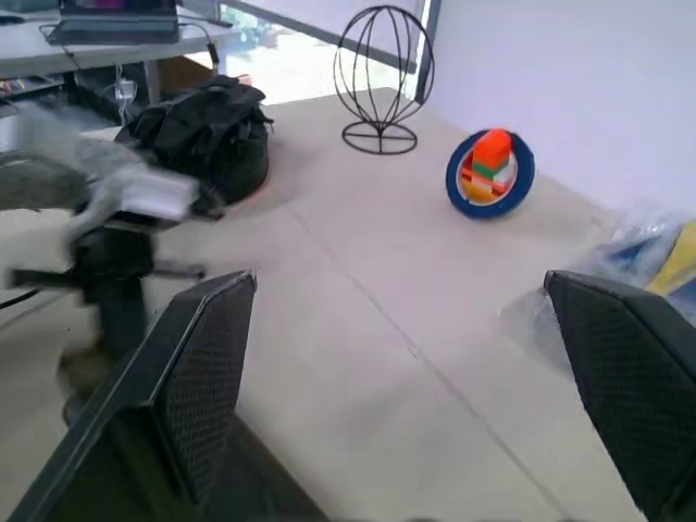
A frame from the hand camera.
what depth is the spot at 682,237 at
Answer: 444 mm
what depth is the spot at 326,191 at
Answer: 597 mm
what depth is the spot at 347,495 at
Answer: 280 mm
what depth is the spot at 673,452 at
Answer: 63 mm
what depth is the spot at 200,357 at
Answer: 70 mm
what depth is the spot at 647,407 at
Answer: 68 mm
